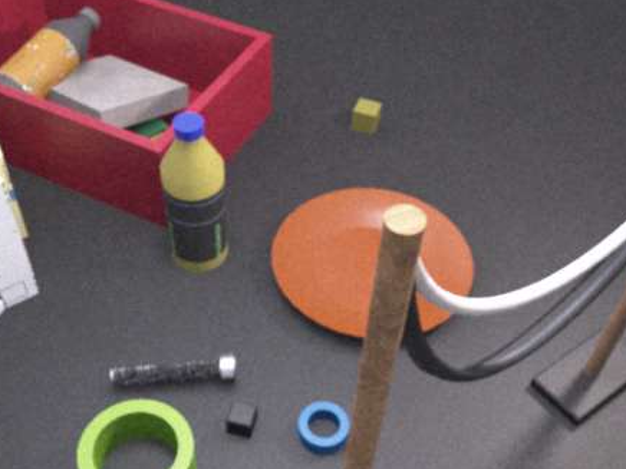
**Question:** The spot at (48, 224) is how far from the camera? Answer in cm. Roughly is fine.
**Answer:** 94 cm.

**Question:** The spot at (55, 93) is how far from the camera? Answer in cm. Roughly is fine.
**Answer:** 100 cm.

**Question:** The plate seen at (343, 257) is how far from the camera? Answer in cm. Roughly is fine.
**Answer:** 92 cm.

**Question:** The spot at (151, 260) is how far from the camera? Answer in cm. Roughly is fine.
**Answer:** 91 cm.

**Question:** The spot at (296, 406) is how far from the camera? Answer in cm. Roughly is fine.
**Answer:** 79 cm.

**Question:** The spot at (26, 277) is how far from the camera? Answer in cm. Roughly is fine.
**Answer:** 85 cm.

